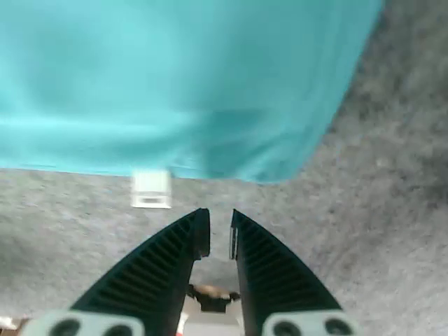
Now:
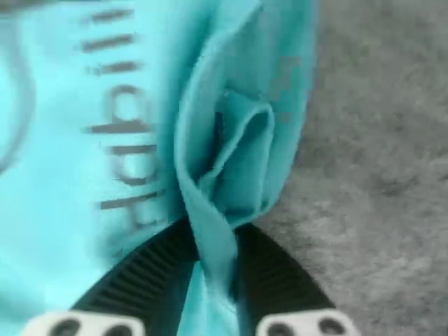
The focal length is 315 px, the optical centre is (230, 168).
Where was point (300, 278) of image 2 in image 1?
on the gripper
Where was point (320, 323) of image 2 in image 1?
on the gripper
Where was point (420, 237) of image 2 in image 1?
out of view
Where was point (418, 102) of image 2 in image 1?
out of view
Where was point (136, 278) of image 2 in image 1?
on the gripper
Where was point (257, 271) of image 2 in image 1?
on the gripper
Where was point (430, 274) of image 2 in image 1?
out of view
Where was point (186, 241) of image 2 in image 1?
on the gripper
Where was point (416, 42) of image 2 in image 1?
out of view
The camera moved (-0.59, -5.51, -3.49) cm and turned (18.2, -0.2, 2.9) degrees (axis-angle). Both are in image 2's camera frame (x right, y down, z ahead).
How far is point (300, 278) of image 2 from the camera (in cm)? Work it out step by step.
Same point in image 1: it moves with the camera, so can't triangulate
Depth by eye ≈ 9.2 cm
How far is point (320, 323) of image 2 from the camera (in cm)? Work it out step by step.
Same point in image 1: it moves with the camera, so can't triangulate
Depth by eye ≈ 7.4 cm
